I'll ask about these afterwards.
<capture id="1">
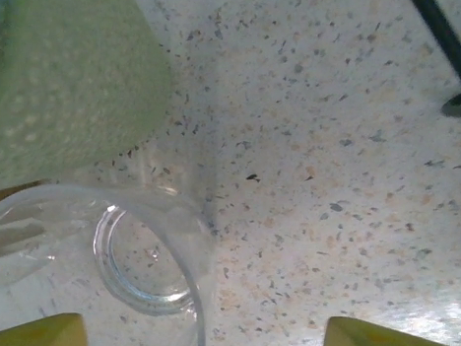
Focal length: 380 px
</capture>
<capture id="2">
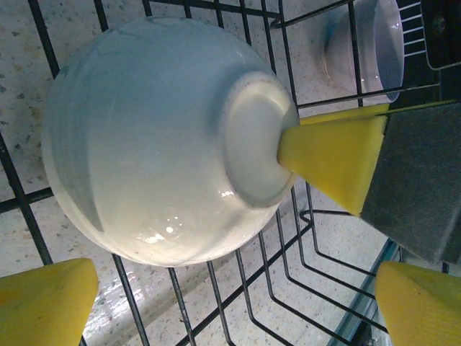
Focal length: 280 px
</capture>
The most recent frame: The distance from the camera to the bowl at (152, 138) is 8.4 cm.
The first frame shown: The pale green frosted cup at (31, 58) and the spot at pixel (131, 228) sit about 12.4 cm from each other.
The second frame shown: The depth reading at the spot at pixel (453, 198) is 7.8 cm.
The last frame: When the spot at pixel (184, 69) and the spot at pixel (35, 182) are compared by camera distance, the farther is the spot at pixel (35, 182).
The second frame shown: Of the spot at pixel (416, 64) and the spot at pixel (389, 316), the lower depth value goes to the spot at pixel (389, 316).
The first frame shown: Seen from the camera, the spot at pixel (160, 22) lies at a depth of 16.5 cm.
